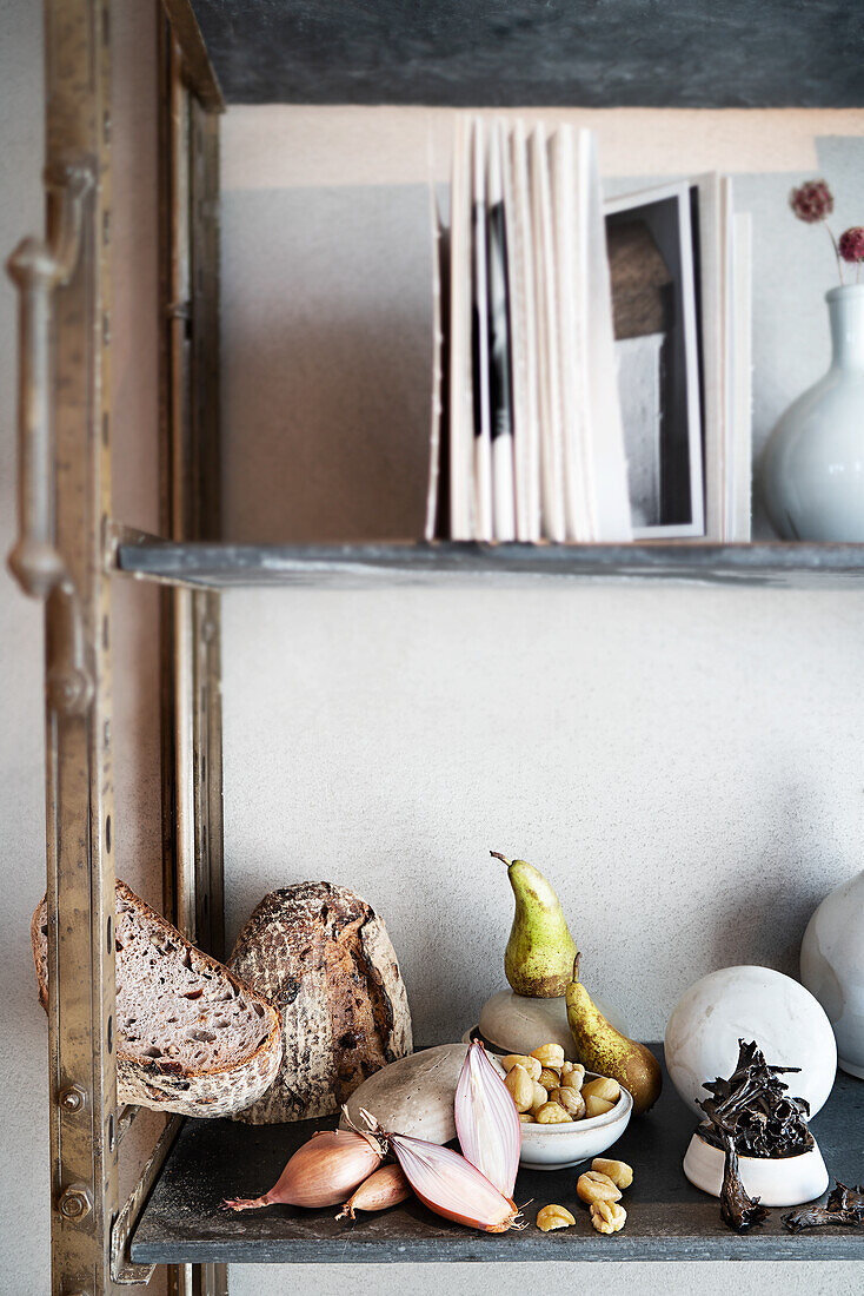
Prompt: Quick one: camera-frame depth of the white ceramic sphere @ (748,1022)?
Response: About 33.8 inches.

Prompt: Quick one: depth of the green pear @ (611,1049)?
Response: About 34.6 inches.

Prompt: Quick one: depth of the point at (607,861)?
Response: About 41.6 inches.

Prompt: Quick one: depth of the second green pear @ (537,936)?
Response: About 36.7 inches.

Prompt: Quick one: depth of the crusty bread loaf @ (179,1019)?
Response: About 33.8 inches.

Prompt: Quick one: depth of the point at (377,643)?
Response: About 41.4 inches.

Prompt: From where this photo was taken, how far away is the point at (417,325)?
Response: About 41.6 inches.

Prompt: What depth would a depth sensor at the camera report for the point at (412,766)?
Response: About 41.4 inches.

